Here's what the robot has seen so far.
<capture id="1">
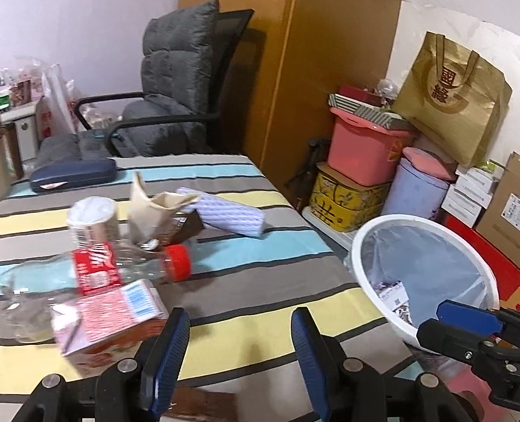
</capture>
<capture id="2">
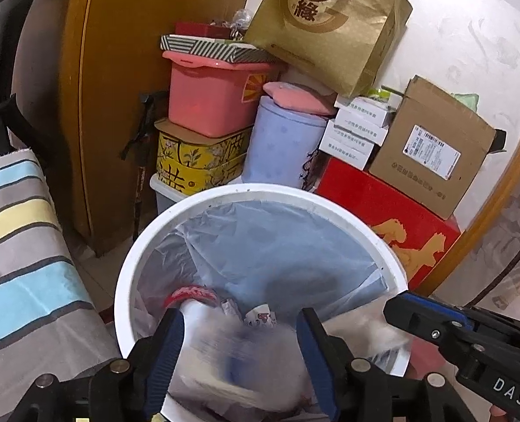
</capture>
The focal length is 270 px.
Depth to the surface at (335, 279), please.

around 26.9 centimeters

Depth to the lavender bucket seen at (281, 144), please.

around 63.8 centimeters

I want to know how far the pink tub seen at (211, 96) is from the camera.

around 58.2 centimeters

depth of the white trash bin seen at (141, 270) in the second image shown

around 19.5 centimeters

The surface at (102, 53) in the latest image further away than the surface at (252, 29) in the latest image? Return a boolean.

false

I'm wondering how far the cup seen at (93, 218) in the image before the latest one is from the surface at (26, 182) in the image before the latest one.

around 28.6 centimeters

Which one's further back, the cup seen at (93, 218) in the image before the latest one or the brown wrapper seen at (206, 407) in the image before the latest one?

the cup

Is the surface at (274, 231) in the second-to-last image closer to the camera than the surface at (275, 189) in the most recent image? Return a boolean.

false

